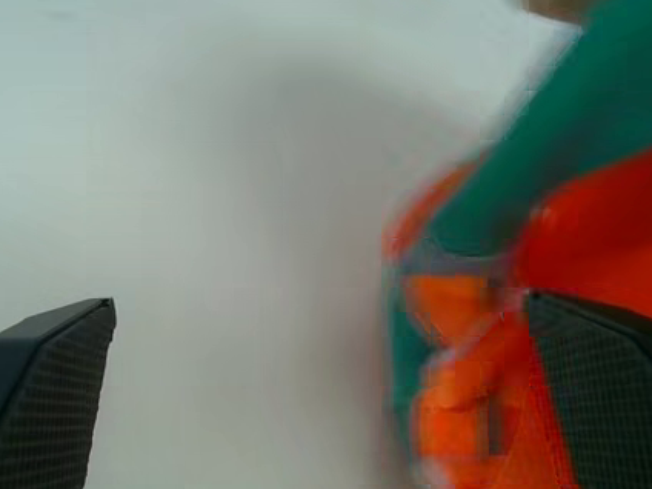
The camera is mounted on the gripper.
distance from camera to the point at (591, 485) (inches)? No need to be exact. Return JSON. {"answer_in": 3}
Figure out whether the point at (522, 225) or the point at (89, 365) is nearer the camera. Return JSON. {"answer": "point at (89, 365)"}
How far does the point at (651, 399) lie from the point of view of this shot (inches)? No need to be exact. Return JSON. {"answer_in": 3}
